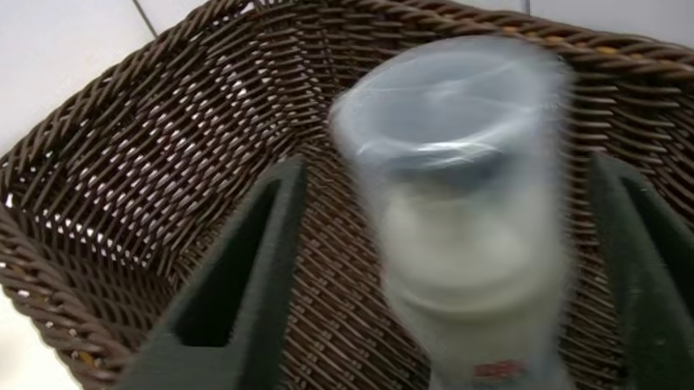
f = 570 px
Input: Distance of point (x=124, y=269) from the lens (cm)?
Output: It's roughly 28.5 cm from the lens.
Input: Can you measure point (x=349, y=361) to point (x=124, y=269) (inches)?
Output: It's about 4.7 in.
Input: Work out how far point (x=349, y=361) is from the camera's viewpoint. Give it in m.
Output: The camera is 0.253 m from point (x=349, y=361).
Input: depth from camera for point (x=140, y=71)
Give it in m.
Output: Approximately 0.296 m.
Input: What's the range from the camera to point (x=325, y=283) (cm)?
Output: Roughly 28.7 cm.
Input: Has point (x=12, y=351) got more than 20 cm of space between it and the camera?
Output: yes
